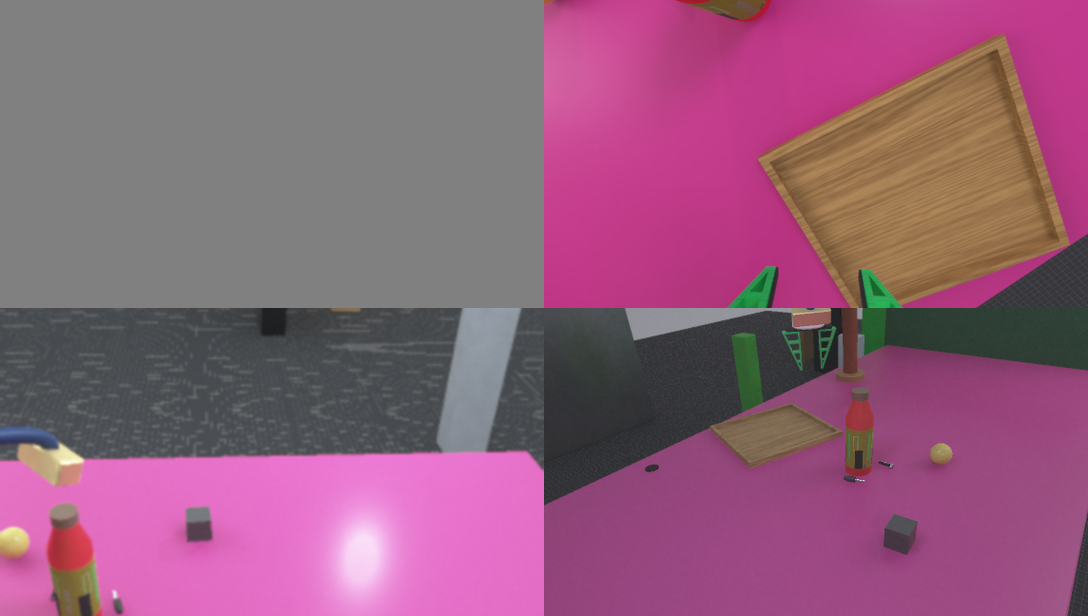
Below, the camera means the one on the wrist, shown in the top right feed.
I'm trying to tell which is farther from the camera, the point at 754,42 or the point at 751,206. Answer in a sentence.

Seen from the camera, of the point at 754,42 and the point at 751,206 the further one is the point at 751,206.

how far is it the tray seen at 924,181 to the point at 740,54
Give it in inches. Answer in a sentence.

The point at 740,54 lies at a distance from the tray seen at 924,181 of about 7.9 inches.

I'd like the distance from the camera to the point at 728,195. Give it in inches. Answer in a sentence.

The point at 728,195 has a depth from the camera of 11.5 inches.

Checking: how far is the tray seen at 924,181 from my camera right now, in inches? Answer in a sentence.

The range from the camera to the tray seen at 924,181 is 10.7 inches.

how far apart the point at 751,206 and the point at 982,242
Give it in inches. Answer in a sentence.

Taking depth into account, the point at 751,206 and the point at 982,242 are 9.3 inches apart.

Check whether the distance from the camera to the point at 801,87 exceeds 20 inches.

No.

